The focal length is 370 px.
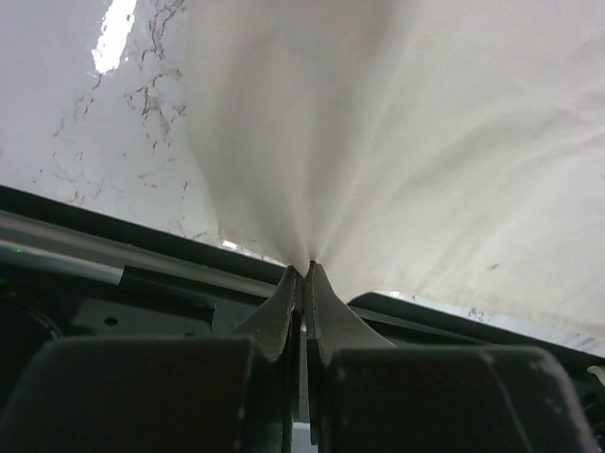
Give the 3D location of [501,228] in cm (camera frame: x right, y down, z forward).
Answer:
(11.0, 0.0, 21.0)

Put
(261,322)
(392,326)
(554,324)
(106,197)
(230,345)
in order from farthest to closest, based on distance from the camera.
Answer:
1. (554,324)
2. (392,326)
3. (106,197)
4. (261,322)
5. (230,345)

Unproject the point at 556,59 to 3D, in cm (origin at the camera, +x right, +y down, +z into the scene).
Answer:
(10.4, -7.1, 15.3)

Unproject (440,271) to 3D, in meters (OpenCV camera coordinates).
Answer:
(0.080, 0.026, 0.222)

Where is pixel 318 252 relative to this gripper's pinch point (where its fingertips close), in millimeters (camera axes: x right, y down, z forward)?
(7, -7, 35)

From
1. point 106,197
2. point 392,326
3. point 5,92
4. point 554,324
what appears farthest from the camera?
point 554,324

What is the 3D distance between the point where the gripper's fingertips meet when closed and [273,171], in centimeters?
4.6

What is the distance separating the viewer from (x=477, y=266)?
0.742 ft

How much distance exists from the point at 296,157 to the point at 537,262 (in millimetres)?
178

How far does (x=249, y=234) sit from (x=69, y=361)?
0.489ft

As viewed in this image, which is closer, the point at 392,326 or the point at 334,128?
the point at 334,128

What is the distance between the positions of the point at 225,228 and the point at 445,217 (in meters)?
0.115

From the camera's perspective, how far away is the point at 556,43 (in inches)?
5.87

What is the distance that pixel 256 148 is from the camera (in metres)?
0.153

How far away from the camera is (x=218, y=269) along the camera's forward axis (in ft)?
0.646

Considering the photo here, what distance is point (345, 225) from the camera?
7.28 inches

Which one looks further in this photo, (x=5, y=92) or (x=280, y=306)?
(x=5, y=92)

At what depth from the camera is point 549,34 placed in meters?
0.146

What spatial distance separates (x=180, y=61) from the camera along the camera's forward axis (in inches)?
5.07

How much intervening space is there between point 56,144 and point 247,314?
0.415ft

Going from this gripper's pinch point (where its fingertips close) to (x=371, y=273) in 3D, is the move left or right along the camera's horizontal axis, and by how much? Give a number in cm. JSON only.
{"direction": "right", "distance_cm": 3.8}

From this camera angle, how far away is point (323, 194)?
0.170 meters

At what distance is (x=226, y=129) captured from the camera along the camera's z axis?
14.7cm

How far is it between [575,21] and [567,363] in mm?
317

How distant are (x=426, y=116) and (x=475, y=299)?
14.4 centimetres

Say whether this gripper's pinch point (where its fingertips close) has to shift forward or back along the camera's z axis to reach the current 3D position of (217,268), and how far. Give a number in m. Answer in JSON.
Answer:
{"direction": "forward", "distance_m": 0.047}
